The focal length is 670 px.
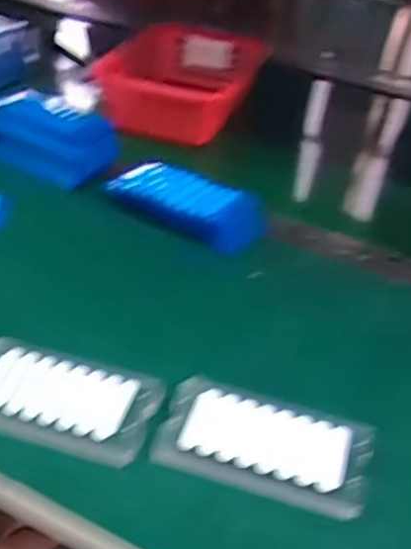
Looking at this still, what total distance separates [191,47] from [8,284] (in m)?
0.466

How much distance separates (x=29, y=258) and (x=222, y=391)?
0.253 metres

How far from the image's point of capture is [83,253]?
61.1 centimetres

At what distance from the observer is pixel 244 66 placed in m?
0.959

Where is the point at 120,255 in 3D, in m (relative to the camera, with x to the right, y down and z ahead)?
(-0.078, -0.015, 0.614)

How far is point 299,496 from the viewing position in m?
0.381

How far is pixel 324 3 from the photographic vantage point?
5.061ft

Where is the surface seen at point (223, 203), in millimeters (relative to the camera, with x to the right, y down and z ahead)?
(13, -58, 610)

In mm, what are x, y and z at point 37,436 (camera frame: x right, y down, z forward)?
(-104, 99, 396)

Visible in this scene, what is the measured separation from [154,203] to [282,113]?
496 millimetres

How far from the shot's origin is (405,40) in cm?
269.9

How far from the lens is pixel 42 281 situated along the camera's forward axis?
1.999 ft

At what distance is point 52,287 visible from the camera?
2.007ft

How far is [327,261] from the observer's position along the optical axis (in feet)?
2.016

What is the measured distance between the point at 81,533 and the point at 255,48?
0.732 m

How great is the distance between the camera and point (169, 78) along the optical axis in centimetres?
97.5
